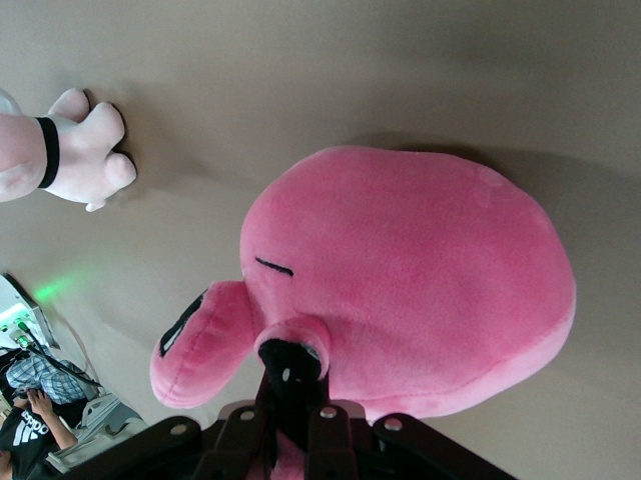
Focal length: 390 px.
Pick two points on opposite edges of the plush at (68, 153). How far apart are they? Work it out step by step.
Actual size ≈ 11.9 cm
Edge pixels: (68, 91), (68, 199)
Apparent size = 199 − 91 = 108 px
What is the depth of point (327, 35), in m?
0.257
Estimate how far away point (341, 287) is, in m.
0.155
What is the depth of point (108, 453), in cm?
9.9
